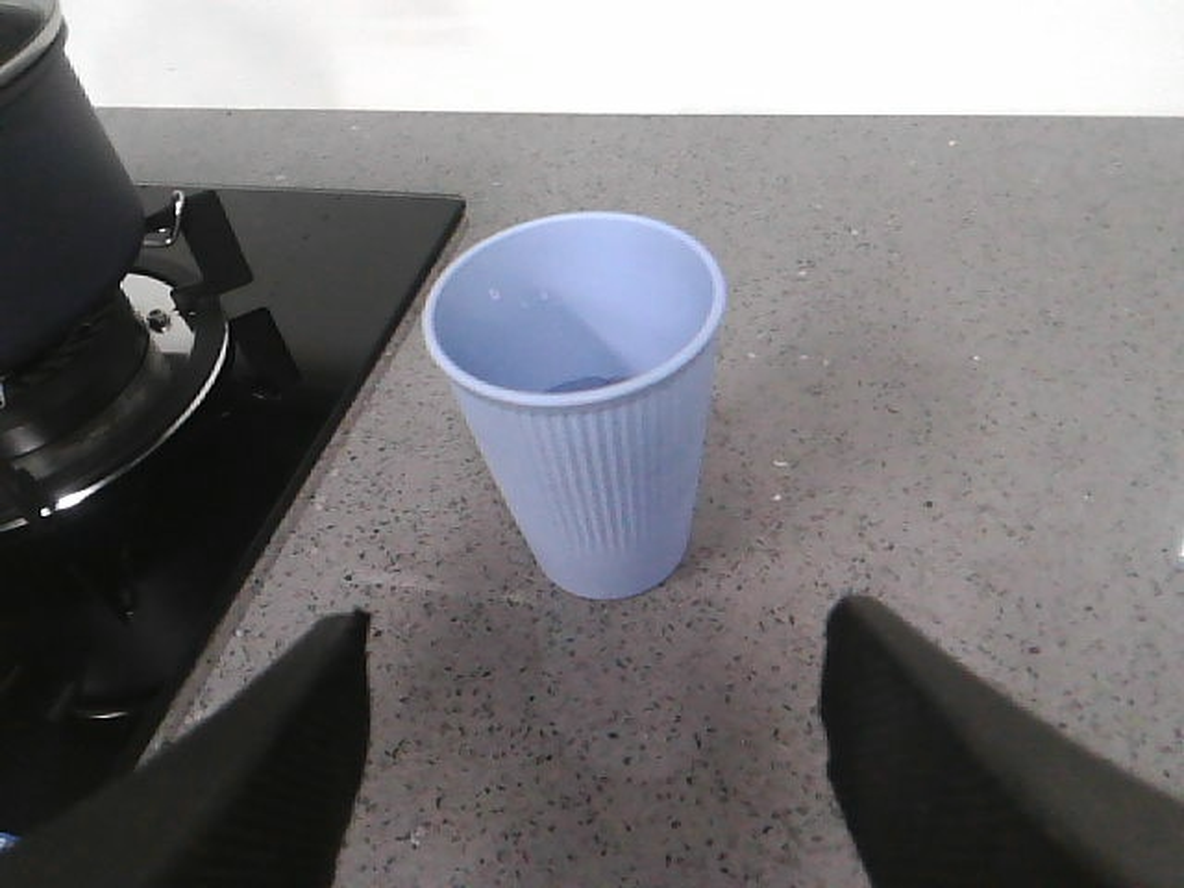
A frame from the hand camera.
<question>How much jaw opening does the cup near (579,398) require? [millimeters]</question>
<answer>Best guess: 72 mm.</answer>
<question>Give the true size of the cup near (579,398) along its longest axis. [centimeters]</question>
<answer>Roughly 11.2 cm at its longest.</answer>
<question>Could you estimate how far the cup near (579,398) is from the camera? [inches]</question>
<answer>Approximately 8.6 in.</answer>
